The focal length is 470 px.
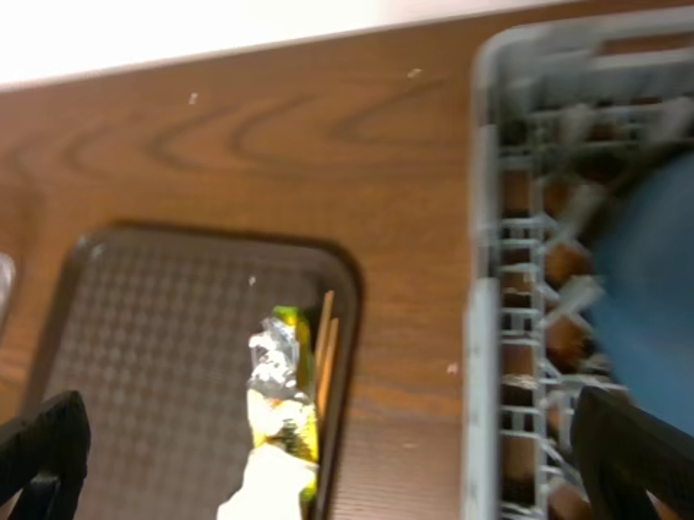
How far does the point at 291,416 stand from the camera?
0.35 m

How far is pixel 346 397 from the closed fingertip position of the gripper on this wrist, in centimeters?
27.8

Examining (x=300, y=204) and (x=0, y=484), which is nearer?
(x=0, y=484)

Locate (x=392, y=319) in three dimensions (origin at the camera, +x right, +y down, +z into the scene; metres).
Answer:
(0.035, 0.047, 0.370)

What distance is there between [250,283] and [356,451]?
0.531ft

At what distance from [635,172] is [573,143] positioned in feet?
0.15

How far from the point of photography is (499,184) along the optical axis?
36.3cm

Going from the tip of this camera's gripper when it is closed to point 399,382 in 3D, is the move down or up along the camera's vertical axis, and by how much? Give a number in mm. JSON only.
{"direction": "down", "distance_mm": 58}

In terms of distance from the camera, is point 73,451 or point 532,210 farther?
point 532,210

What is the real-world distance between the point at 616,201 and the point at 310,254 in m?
0.22

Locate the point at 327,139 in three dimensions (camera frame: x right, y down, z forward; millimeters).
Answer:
(-18, -109, 425)

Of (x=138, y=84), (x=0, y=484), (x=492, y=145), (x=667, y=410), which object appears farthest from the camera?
(x=138, y=84)

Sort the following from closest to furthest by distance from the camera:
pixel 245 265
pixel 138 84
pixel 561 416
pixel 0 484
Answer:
pixel 0 484
pixel 561 416
pixel 245 265
pixel 138 84

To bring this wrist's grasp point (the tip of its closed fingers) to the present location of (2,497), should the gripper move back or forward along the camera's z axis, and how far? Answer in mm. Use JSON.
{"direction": "back", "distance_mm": 25}

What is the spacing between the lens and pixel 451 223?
1.236ft

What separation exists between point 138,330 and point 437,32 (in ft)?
1.26

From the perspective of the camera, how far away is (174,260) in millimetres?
432

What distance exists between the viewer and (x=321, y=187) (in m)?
0.41

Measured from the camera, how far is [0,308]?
461 mm

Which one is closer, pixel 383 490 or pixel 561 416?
pixel 561 416

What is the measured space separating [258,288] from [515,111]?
0.25 metres

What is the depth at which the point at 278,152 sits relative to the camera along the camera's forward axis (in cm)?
43.4

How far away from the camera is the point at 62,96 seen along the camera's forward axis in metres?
0.53

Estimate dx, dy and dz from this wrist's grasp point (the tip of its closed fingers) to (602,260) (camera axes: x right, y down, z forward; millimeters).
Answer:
(150, -34, 179)

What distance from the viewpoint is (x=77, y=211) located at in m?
0.48

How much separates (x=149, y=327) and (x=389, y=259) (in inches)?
8.87

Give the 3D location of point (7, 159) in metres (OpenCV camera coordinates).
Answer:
(-0.390, -0.116, 0.524)
